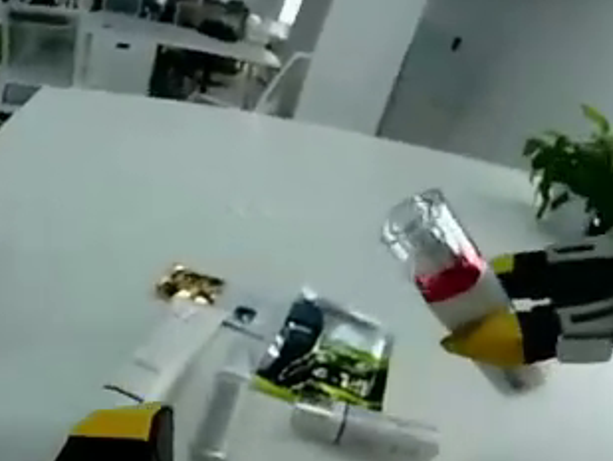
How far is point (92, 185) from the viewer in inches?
22.49

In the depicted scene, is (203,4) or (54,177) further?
(203,4)

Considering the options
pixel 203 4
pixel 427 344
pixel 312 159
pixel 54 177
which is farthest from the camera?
pixel 203 4

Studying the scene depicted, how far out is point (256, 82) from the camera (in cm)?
346.1

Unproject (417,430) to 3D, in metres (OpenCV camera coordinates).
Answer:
(0.083, 0.164, 0.308)

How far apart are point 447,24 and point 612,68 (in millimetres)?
1729

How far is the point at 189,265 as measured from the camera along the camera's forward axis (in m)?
0.480

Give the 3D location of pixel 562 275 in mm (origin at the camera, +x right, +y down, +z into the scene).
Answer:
(159, 30, 229)

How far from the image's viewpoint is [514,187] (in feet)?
4.289

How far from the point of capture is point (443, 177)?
1143mm

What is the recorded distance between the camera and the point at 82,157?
635 mm

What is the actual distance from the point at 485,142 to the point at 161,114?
2743 mm

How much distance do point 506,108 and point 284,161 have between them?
2.626 meters

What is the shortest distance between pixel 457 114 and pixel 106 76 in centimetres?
271.0

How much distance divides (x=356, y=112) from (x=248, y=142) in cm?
235.2

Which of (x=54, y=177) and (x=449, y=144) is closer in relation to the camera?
(x=54, y=177)

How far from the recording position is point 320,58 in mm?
2796

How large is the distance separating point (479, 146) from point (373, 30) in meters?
1.234

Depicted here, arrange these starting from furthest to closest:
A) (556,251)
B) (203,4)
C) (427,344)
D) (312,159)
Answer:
(203,4) → (312,159) → (427,344) → (556,251)

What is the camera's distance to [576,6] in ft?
7.371

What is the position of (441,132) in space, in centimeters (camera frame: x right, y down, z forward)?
(115.0, -85.9, 344.8)

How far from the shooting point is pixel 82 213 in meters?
0.503
